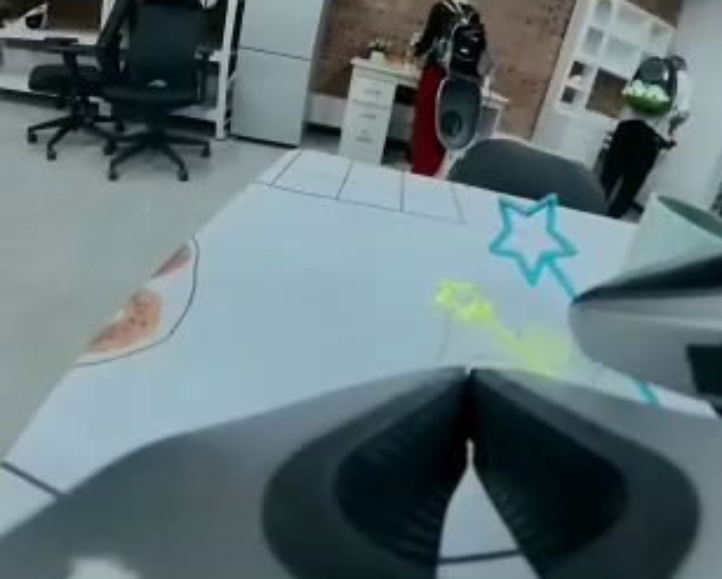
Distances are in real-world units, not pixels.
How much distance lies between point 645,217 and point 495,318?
13.3cm

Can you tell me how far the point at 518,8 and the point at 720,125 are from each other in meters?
2.078

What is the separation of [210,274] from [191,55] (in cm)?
237.9

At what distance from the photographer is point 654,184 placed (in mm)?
2531

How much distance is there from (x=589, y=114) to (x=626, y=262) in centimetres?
316.2

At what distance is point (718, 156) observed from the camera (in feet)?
5.939

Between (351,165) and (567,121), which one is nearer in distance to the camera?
(351,165)

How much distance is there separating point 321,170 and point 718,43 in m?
3.736

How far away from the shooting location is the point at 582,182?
74.2 centimetres

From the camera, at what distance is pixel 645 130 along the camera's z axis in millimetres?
1727

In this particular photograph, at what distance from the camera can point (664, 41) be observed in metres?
1.895

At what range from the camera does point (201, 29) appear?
187.0 centimetres

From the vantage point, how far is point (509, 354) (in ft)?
0.776

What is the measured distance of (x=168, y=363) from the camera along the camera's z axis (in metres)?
0.201

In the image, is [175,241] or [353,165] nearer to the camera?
[353,165]

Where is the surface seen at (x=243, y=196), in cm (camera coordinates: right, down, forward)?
(-11.6, -8.5, 34.1)

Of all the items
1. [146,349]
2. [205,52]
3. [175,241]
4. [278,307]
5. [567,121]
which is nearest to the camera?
[146,349]

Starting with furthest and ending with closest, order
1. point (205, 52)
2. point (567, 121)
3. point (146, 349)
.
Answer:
1. point (567, 121)
2. point (205, 52)
3. point (146, 349)

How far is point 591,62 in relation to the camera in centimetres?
212.3

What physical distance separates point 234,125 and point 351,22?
123.6 cm

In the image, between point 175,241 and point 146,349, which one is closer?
point 146,349

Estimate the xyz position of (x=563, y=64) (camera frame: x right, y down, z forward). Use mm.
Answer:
(1671, -1884, 2264)

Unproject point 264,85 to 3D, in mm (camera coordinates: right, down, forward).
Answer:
(-731, -1344, 2224)
